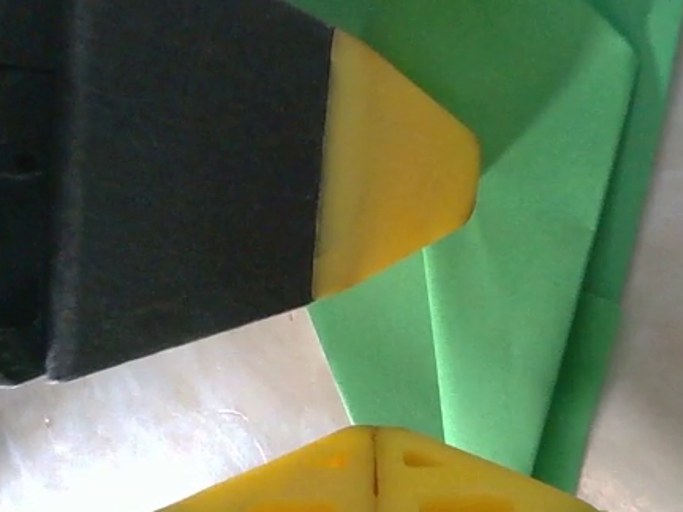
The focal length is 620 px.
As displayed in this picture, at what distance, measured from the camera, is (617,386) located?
110 millimetres

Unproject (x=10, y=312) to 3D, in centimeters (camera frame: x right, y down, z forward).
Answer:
(-4.6, 0.8, 8.9)

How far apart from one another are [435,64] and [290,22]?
0.06 metres

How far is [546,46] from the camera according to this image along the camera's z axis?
112mm

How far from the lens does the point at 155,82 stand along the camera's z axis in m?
0.07

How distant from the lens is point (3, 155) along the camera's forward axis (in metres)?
0.08

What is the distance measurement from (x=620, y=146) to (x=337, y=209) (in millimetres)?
56

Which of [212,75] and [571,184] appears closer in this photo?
[212,75]

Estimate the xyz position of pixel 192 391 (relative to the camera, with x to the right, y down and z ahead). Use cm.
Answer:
(-4.5, 4.1, 19.3)

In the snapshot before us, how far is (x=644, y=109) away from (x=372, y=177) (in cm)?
5.2

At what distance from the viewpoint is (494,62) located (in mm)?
119

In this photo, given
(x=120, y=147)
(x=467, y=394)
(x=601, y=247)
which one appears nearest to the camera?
(x=120, y=147)

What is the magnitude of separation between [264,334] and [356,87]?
0.10m

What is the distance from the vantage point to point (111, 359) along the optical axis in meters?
0.08

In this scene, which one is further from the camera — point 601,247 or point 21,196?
point 601,247

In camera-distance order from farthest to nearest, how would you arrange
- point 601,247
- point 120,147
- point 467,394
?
point 467,394
point 601,247
point 120,147

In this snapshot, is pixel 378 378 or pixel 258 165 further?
pixel 378 378

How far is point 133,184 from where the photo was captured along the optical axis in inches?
2.95

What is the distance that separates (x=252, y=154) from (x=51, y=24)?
3.0 centimetres

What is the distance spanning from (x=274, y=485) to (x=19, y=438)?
24.8 centimetres

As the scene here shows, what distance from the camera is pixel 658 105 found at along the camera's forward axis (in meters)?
0.10

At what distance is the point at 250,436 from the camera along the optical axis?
0.579ft

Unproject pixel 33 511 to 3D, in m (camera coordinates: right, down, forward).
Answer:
(-0.131, 0.109, 0.275)
